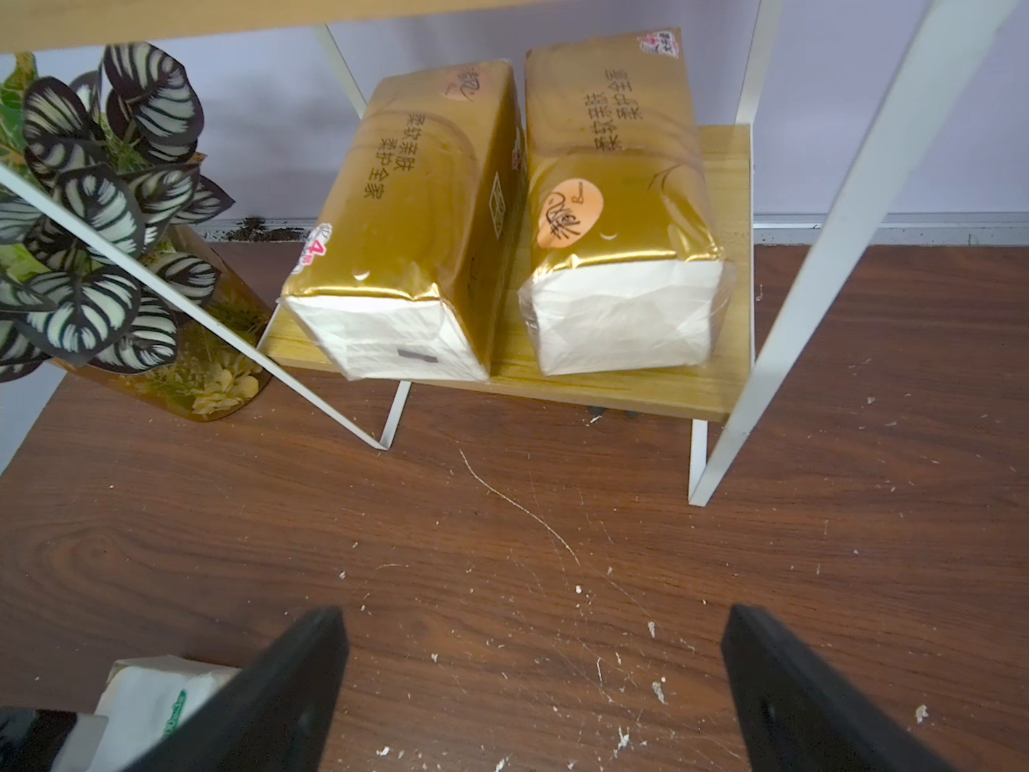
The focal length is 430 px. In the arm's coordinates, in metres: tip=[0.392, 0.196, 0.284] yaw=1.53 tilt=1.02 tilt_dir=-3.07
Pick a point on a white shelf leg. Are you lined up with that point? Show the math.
White shelf leg: pixel (957, 30)
Spot straight below the gripper: (585, 659)
Error right in the image ≈ 0.086 m
Error up in the image ≈ 0.081 m
Image right, in the arm's axes = (cos(yaw), sin(yaw)) = (cos(1.53), sin(1.53)) = (0.041, 0.999)
Image up, in the arm's axes = (-sin(yaw), cos(yaw)) = (-0.999, 0.041)
Move = error right × image right + error up × image up = 0.086 × (0.041, 0.999) + 0.081 × (-0.999, 0.041) = (-0.077, 0.089) m
New position = tip + move = (0.392, 0.196) + (-0.077, 0.089) = (0.315, 0.285) m
Distance to move = √((-0.077)² + 0.089²) = 0.118 m
Lined up (within 0.02 m)? 0.118 ≥ 0.02, so no
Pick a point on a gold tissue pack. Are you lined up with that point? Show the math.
Gold tissue pack: pixel (396, 282)
Spot straight below the gripper: (585, 659)
Error right in the image ≈ -0.054 m
Error up in the image ≈ 0.119 m
Image right, in the arm's axes = (cos(yaw), sin(yaw)) = (cos(1.53), sin(1.53)) = (0.041, 0.999)
Image up, in the arm's axes = (-sin(yaw), cos(yaw)) = (-0.999, 0.041)
Move = error right × image right + error up × image up = -0.054 × (0.041, 0.999) + 0.119 × (-0.999, 0.041) = (-0.121, -0.049) m
New position = tip + move = (0.392, 0.196) + (-0.121, -0.049) = (0.271, 0.147) m
Distance to move = √((-0.121)² + (-0.049)²) = 0.131 m
Lined up (within 0.02 m)? 0.131 ≥ 0.02, so no
